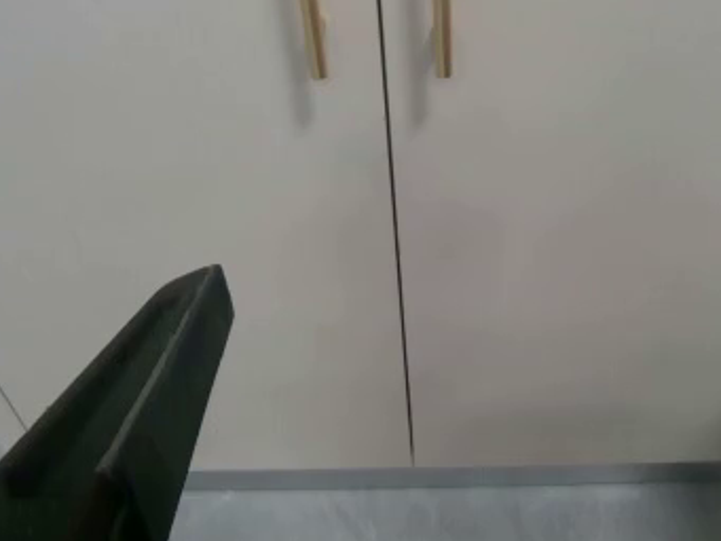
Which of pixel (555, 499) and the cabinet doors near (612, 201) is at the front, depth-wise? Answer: the cabinet doors near (612, 201)
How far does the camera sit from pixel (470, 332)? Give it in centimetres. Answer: about 59.4 centimetres
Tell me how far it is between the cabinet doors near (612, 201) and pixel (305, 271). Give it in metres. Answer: about 0.248 metres
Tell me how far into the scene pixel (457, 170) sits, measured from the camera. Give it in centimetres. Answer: about 50.2 centimetres
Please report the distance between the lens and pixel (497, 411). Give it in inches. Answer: about 25.6 inches
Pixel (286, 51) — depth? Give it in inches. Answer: about 18.3 inches
